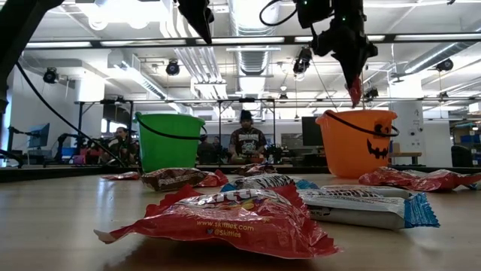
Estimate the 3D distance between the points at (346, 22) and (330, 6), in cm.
5.8
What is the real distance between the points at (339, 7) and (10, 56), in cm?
61.3
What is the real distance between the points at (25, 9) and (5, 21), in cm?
3.6
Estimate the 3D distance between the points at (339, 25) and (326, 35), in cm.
2.6
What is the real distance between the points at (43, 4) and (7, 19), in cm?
6.4
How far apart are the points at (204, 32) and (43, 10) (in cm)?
29.1
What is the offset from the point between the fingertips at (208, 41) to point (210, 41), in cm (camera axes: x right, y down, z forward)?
0.2, -0.2, 1.0
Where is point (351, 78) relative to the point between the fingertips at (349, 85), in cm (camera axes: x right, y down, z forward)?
-0.2, -1.2, -1.1
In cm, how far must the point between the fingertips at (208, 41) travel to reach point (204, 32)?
2.3
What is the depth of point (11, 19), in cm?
40.1
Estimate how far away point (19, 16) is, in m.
0.41
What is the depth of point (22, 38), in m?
0.42
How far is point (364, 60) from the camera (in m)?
0.52
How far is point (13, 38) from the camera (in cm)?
40.0
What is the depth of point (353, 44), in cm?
48.4
